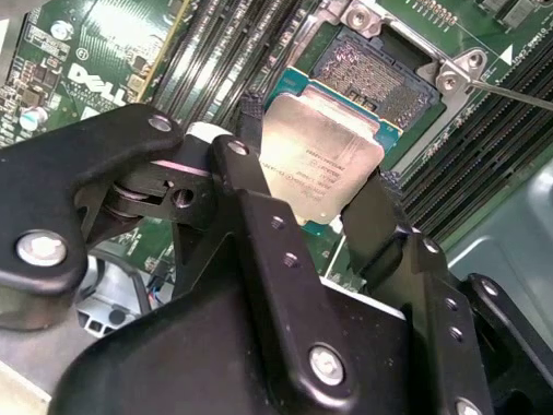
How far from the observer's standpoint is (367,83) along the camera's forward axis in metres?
0.178

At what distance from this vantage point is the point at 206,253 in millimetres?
97

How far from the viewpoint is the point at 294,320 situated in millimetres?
66

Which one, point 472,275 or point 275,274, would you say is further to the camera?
point 472,275

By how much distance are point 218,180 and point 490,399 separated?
68mm

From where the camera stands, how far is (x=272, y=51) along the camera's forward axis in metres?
0.173

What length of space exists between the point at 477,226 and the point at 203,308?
7.37 inches

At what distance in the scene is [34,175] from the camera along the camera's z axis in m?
0.071

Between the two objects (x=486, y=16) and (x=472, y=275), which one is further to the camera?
(x=486, y=16)

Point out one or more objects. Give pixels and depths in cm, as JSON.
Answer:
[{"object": "thin lever rod", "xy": [541, 103], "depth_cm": 13.8}, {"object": "cpu", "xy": [319, 162], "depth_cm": 14.6}, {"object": "open socket", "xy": [377, 75], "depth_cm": 17.6}]

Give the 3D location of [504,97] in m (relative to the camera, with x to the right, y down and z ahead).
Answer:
(0.096, -0.046, 0.179)

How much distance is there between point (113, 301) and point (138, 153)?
22.3 centimetres

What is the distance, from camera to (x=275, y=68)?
0.582 ft

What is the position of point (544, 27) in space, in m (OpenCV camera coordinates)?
(0.105, -0.070, 0.165)

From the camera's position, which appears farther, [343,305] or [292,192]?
[292,192]

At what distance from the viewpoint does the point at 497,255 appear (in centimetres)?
20.3

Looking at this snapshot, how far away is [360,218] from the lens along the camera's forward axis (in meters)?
0.146

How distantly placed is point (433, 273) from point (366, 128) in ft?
0.186
